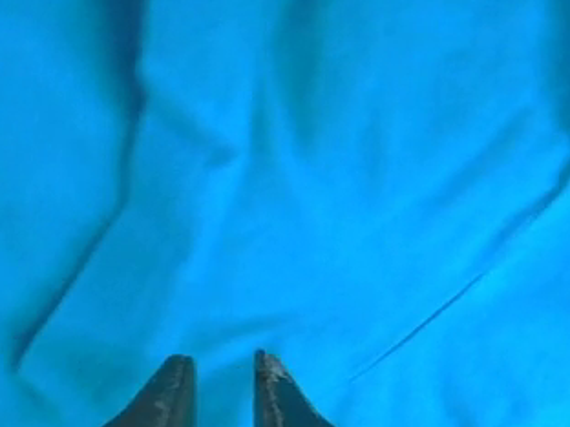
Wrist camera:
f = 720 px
Would you say the point at (139, 8) is behind the point at (508, 207), depth-wise, from the camera's view?
Answer: No
please estimate depth for the point at (532, 263)
In millimetres, please.
Answer: 232
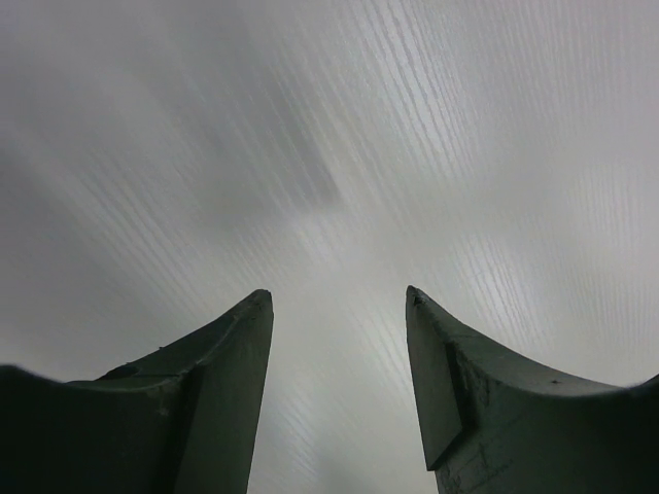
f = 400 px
Would you say the point at (557, 267) is behind the point at (250, 352), depth-wise, from the camera's view?
Answer: Yes
please estimate depth for the point at (350, 404)
In millimetres, please.
Answer: 248
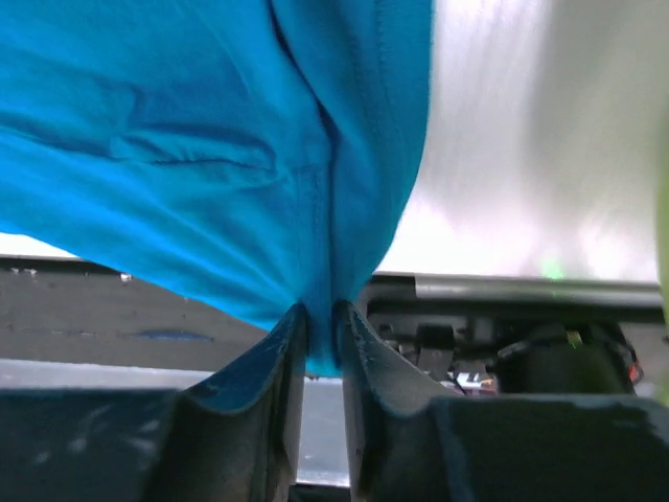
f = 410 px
Would you say the point at (433, 119) is behind the point at (560, 214), depth-wise, from the camera's view?
Answer: No
please estimate depth for the point at (618, 65)
In millimetres, please.
Answer: 111
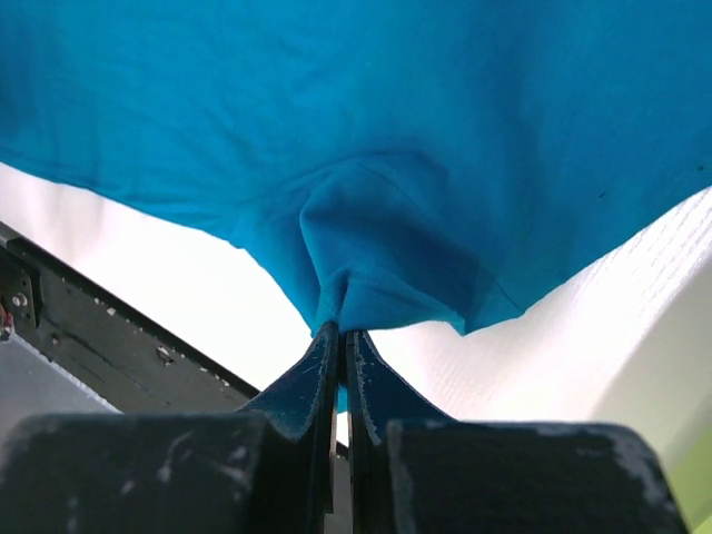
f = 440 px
Would you say the point at (536, 35) is behind the point at (215, 314), depth-wise, from the camera's view?
Answer: No
please estimate depth for the point at (361, 127)
In millimetres, please.
Answer: 221
